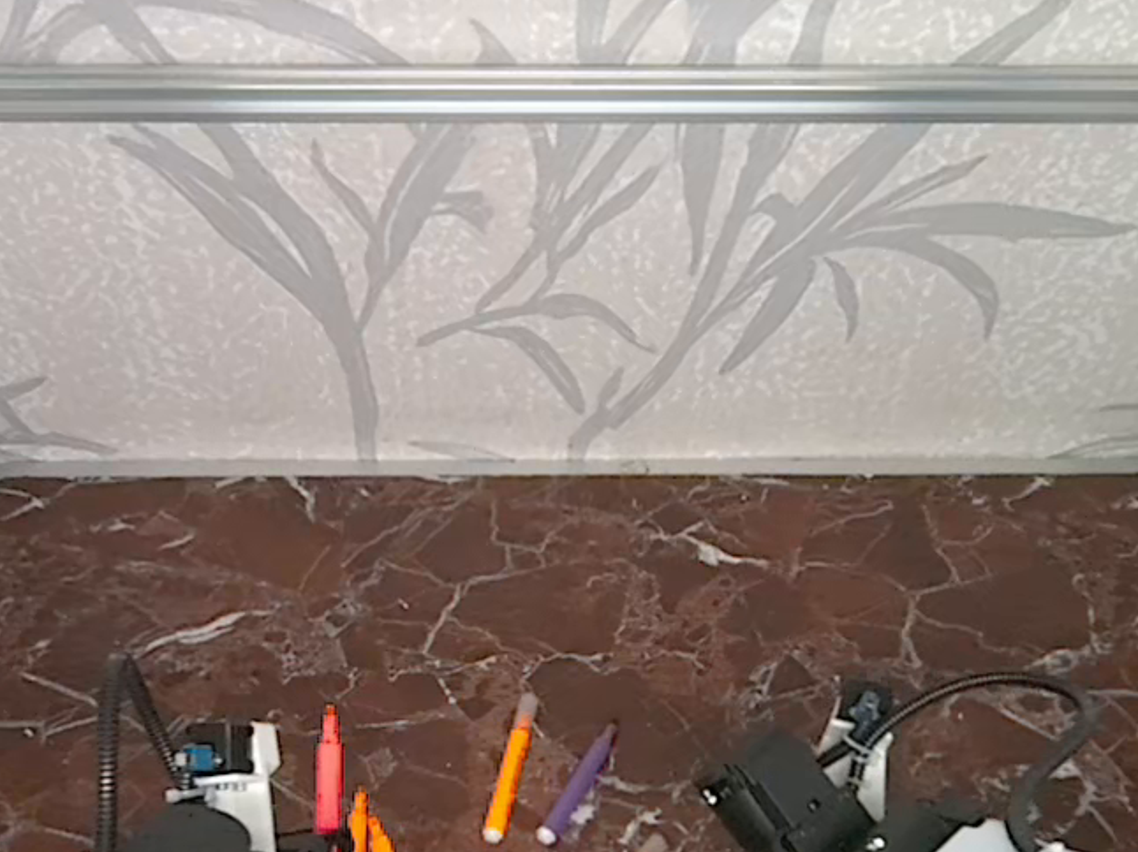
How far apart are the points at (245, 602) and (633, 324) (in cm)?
42.5
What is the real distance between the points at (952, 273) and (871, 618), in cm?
30.7
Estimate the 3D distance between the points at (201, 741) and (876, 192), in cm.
71.4
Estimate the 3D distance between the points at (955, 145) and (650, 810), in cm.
58.1
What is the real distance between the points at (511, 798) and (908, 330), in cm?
55.4
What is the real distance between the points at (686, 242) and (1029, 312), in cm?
32.4
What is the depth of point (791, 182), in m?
1.055
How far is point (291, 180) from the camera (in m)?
1.048
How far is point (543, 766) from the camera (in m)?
1.030
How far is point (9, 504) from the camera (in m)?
1.226
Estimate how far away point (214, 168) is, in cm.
103.3
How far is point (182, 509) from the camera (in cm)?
122.0
